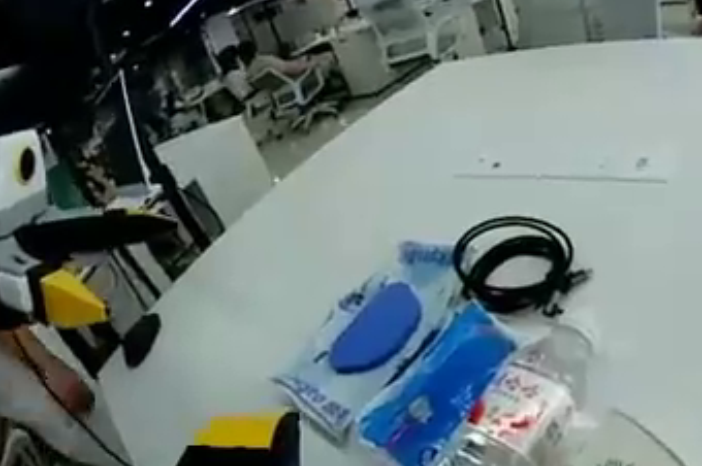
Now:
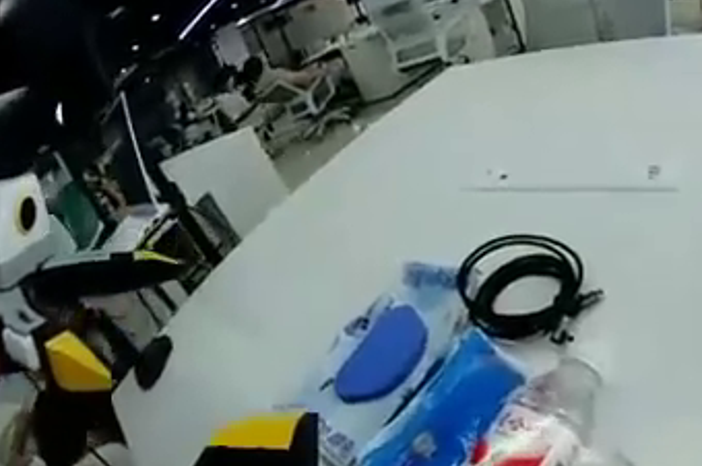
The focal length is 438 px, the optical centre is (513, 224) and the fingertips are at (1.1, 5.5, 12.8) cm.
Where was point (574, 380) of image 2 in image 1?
[566, 349]
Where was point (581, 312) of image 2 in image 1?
[571, 288]
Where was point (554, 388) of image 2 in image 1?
[548, 353]
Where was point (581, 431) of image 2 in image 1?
[574, 393]
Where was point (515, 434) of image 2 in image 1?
[511, 393]
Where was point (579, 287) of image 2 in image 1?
[569, 266]
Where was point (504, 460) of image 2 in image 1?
[501, 417]
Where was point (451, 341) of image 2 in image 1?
[445, 314]
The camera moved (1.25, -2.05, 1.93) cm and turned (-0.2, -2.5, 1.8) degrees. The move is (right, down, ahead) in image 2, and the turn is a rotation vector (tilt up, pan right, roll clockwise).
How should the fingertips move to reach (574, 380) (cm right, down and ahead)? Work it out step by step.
Same point in image 1: (566, 349)
Lens distortion: too large to triangulate
Estimated depth ≈ 27.9 cm
Right of the camera ≈ 4.1 cm
Down from the camera ≈ 10.5 cm
From the fingertips = (right, down, depth) - fingertips = (4.1, 10.5, 27.9) - (1.1, 5.5, 12.8) = (3.0, 5.0, 15.1) cm
Would the fingertips close on that exact spot? no
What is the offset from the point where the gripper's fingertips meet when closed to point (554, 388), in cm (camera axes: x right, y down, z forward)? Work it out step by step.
Same point in image 1: (548, 353)
Lens distortion: too large to triangulate
Estimated depth ≈ 26.9 cm
Right of the camera ≈ 2.6 cm
Down from the camera ≈ 10.7 cm
From the fingertips = (right, down, depth) - fingertips = (2.6, 10.7, 26.9) - (1.1, 5.5, 12.8) = (1.5, 5.2, 14.1) cm
Would the fingertips close on that exact spot? no
